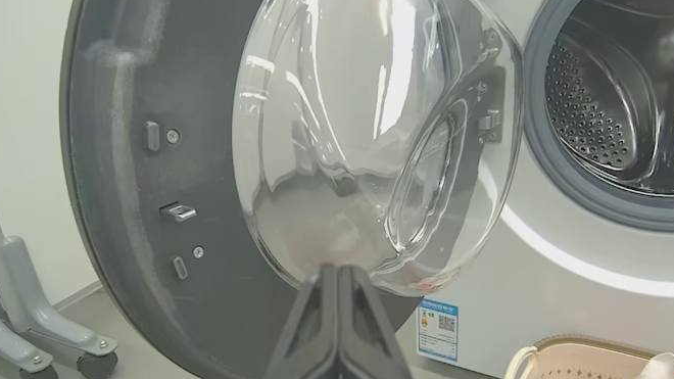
depth at the point at 162,3 = 153mm
the point at 563,107 camera distance = 577mm
proximity winner the point at 32,19 vs the point at 594,181 = the point at 594,181
the point at 594,177 / the point at 32,19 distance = 912mm
the point at 503,0 distance from lens = 546mm
